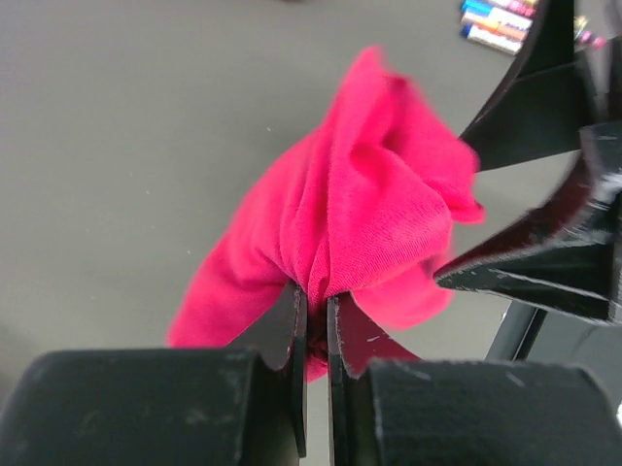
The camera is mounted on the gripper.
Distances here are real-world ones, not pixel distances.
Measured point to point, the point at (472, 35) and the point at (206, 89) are thirty centimetres apart.
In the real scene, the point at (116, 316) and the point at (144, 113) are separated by twenty-three centimetres, point to point.
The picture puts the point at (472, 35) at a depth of forty-one centimetres.
